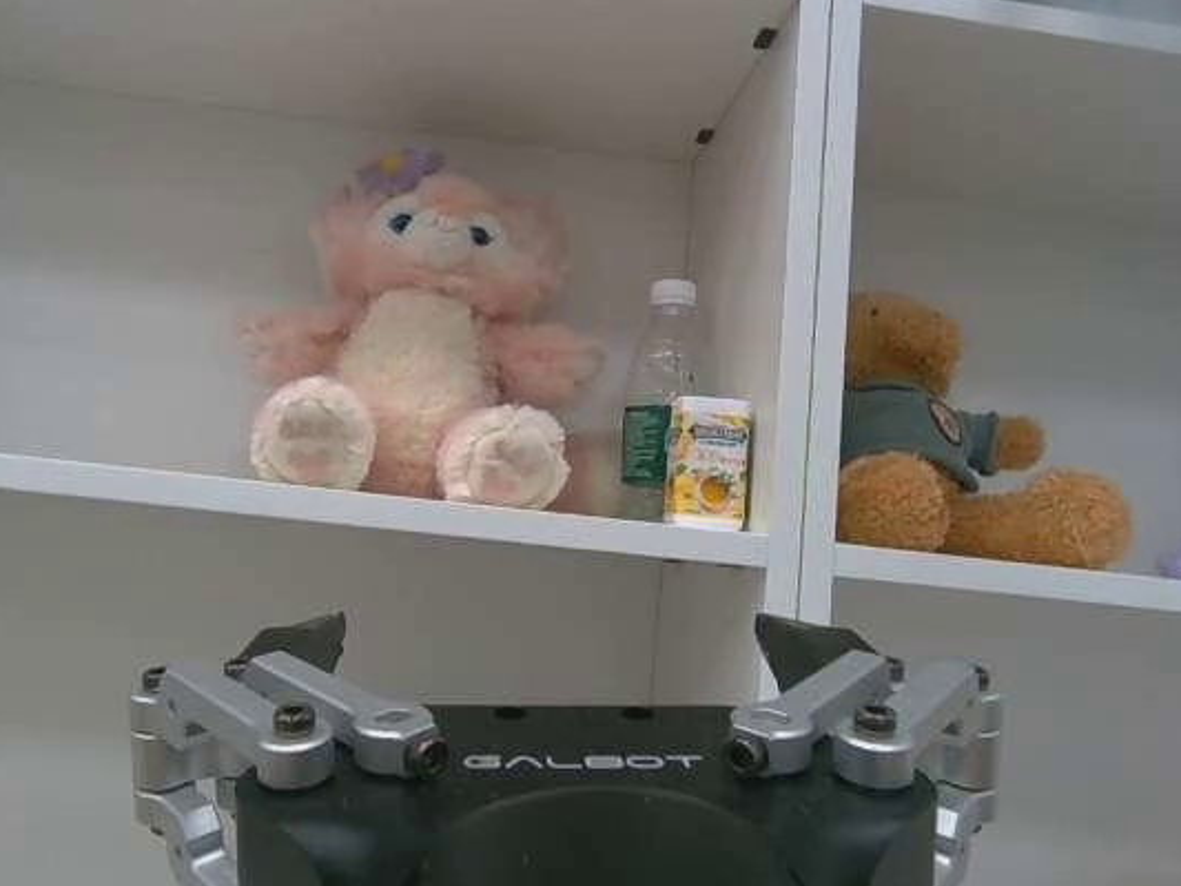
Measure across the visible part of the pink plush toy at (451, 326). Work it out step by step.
Actual size ≈ 20.2 cm
Opposite edges: (302, 311), (592, 342)
Size in pixels = √((592 - 302)² + (342 - 311)²) = 292 px
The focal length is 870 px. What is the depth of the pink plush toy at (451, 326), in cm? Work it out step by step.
Distance from the camera = focal length · actual size / size in pixels = 870 · 20.2 / 292 = 60.2 cm
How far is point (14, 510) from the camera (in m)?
0.675
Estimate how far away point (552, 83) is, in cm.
64.3
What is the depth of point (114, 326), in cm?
69.9
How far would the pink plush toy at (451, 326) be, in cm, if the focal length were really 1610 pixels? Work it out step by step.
Distance from the camera = focal length · actual size / size in pixels = 1610 · 20.2 / 292 = 111.4 cm
